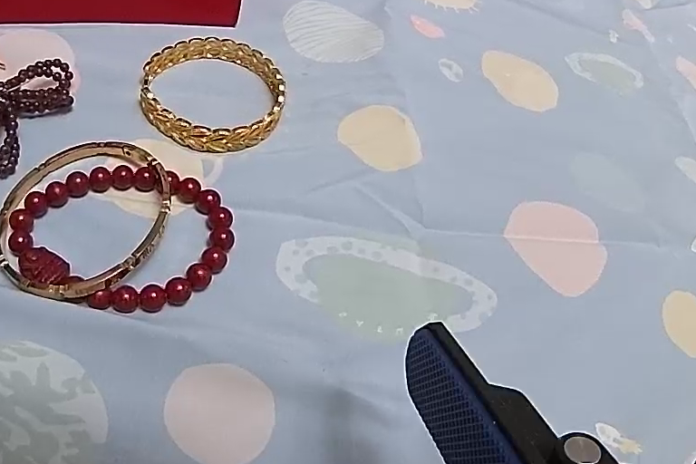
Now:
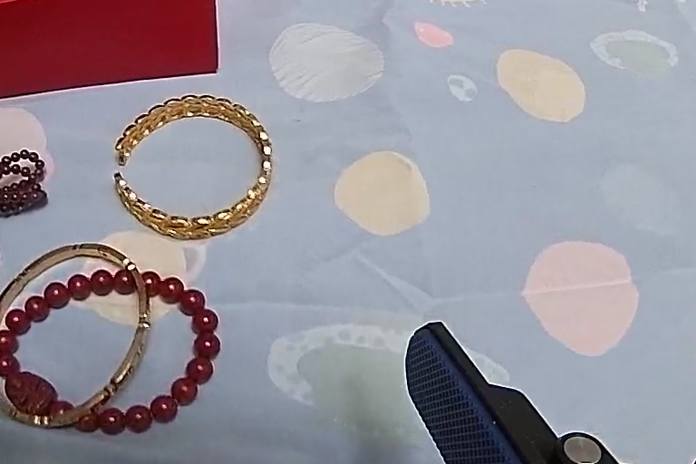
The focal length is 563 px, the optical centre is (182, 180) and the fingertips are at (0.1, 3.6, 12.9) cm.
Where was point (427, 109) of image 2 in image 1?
[420, 81]
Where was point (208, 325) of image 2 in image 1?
[224, 221]
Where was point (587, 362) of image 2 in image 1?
[563, 300]
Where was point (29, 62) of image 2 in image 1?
out of view
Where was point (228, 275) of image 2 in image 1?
[241, 186]
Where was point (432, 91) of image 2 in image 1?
[425, 68]
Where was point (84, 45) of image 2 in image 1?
out of view
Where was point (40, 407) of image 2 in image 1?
[53, 279]
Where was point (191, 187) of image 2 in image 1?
[210, 107]
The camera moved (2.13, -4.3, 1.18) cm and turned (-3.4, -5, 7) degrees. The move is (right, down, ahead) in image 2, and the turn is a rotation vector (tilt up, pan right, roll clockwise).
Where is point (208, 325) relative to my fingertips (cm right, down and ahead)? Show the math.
Match in image 1: (224, 221)
Lens distortion: small
Without the rotation = (224, 221) rotated by (3.4, 5, -7) degrees = (276, 179)
Parallax in y = 179 − 325 = -146 px
Pixels from centre = 179 − 180 = -1 px
Depth = (focal length × move down − pixels from centre × move ahead) ÷ parallax = (563 × (-4.3) − (-1) × 1.18) ÷ (-146) = (-2420.9 − (-1.18)) ÷ (-146) = -2419.72 ÷ (-146) = 16.6 cm
Right of the camera = (x − centre x) × depth ÷ focal length = (208 − 182) × 16.6 ÷ 563 = 0.8 cm
Down from the camera = (y − centre y) × depth ÷ focal length = (325 − 180) × 16.6 ÷ 563 = 4.3 cm
Offset = (right, down, depth) − fingertips = (0.8, 4.3, 16.6) − (0.1, 3.6, 12.9) = (0.7, 0.7, 3.7) cm
If I closed now, would that point be between the fingertips? no
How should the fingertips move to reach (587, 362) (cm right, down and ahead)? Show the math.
Match in image 1: (563, 300)
Lens distortion: too large to triangulate
Depth ≈ 13.9 cm
Right of the camera ≈ 13.0 cm
Down from the camera ≈ 5.9 cm
Offset = (right, down, depth) − fingertips = (13.0, 5.9, 13.9) − (0.1, 3.6, 12.9) = (12.9, 2.3, 1.0) cm
If I closed now, would that point be between the fingertips? no
